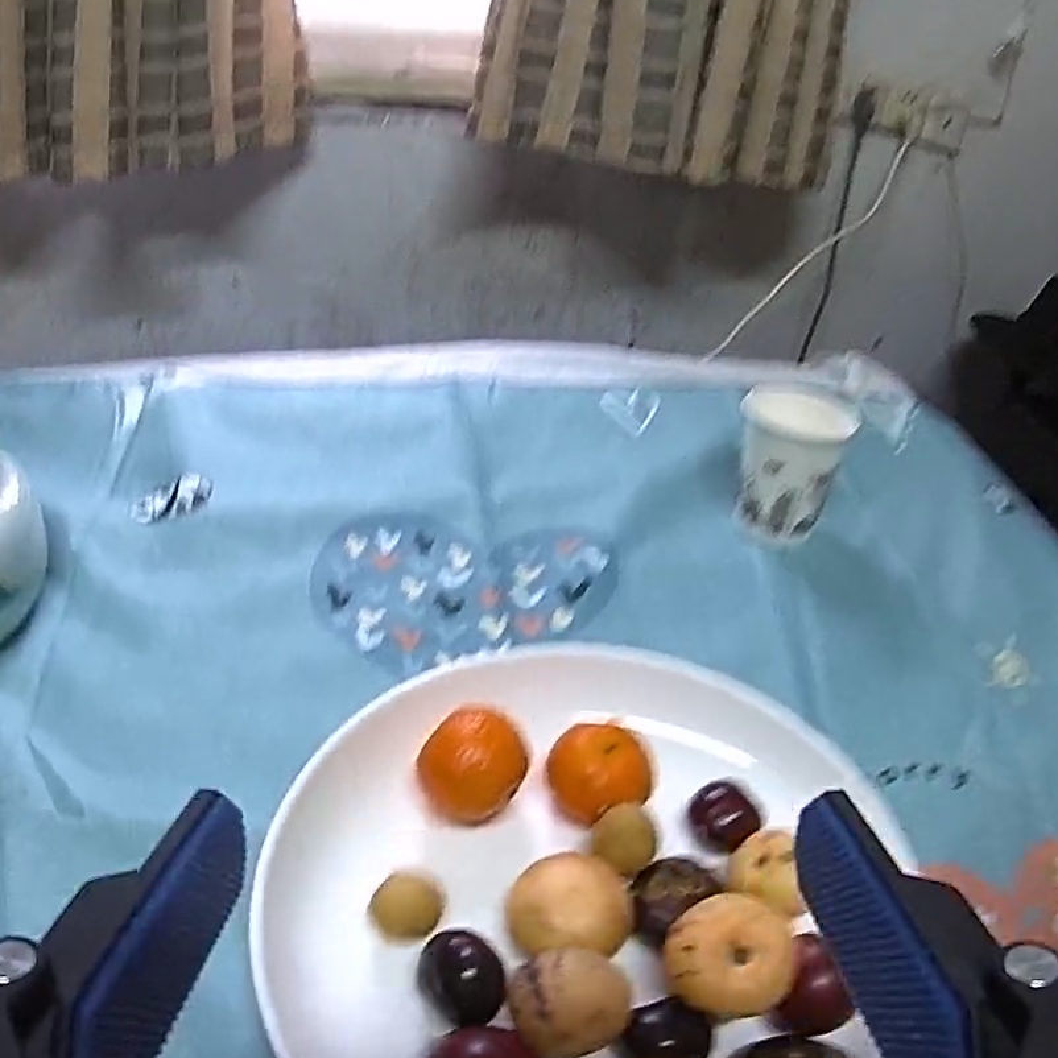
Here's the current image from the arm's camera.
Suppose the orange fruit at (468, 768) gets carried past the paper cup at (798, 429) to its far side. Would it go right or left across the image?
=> Right.
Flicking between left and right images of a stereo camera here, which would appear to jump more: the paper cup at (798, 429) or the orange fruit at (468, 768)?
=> The orange fruit.
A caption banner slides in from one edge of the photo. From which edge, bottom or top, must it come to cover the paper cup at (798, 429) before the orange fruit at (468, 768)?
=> Top.
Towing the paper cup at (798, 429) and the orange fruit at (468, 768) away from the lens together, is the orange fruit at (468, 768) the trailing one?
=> Yes.
